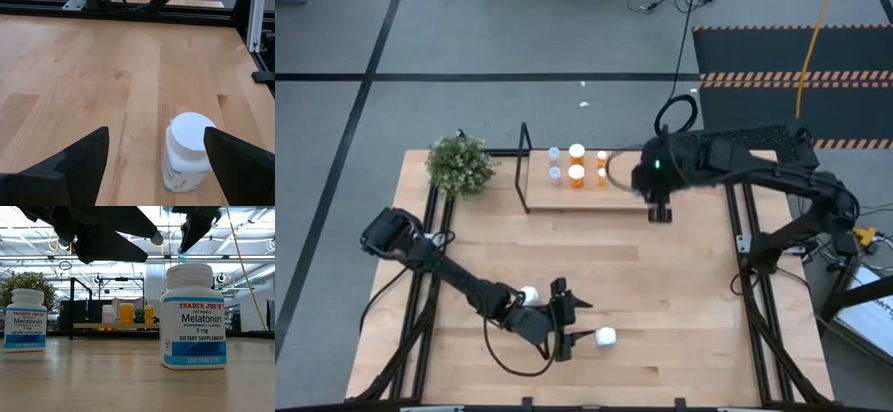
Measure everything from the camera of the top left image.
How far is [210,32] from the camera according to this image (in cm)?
44.2

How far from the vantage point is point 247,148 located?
0.076 meters

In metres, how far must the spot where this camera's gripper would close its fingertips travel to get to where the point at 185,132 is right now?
0.050

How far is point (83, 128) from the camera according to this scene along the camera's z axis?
0.824ft

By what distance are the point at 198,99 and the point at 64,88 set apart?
0.214 metres

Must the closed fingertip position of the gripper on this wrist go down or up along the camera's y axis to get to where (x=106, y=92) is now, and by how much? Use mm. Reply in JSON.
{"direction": "up", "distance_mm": 37}

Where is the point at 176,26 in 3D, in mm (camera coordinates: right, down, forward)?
(96, -192, 463)

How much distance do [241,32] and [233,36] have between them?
2.5cm

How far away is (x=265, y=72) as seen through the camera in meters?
0.326

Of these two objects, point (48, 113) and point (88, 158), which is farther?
point (48, 113)

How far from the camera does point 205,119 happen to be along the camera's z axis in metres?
0.160

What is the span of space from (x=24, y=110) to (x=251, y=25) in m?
0.463

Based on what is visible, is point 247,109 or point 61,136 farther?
point 247,109

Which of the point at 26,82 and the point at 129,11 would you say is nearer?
the point at 26,82

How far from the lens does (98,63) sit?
1.157 ft

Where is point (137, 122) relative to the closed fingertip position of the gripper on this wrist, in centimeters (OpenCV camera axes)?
(-1.1, 0.7, 14.9)

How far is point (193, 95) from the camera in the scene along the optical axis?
0.974 ft

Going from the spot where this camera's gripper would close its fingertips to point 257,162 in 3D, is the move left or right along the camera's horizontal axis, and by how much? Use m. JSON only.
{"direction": "right", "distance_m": 0.032}

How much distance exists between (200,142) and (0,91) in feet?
1.031

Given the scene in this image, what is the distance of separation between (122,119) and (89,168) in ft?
0.609

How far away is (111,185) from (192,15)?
43.7cm

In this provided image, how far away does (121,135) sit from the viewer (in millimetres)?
244

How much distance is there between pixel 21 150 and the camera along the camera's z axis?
0.227 metres

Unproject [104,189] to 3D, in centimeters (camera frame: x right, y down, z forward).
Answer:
(-3.5, 9.3, 19.7)

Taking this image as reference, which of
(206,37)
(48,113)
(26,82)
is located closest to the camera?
(48,113)

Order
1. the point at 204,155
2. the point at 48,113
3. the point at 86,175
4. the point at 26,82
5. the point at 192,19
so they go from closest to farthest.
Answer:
the point at 86,175 → the point at 204,155 → the point at 48,113 → the point at 26,82 → the point at 192,19

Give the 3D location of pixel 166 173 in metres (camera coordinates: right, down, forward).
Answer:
(0.029, 0.069, 0.179)
